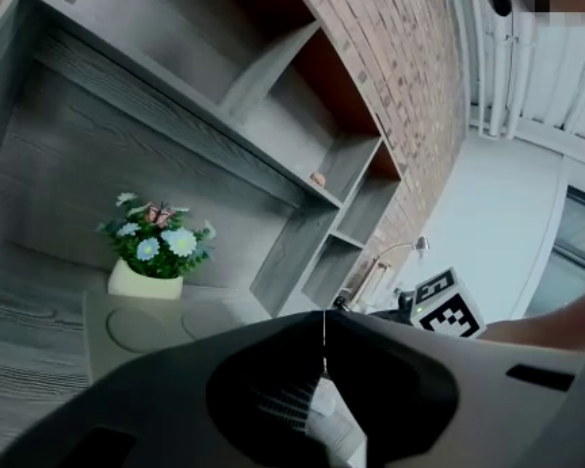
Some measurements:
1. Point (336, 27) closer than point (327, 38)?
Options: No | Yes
No
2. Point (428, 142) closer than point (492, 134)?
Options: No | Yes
Yes
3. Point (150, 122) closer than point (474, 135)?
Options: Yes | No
Yes
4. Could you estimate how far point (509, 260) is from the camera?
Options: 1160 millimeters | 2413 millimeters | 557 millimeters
1160 millimeters
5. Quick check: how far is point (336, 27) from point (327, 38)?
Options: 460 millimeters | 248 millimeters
248 millimeters
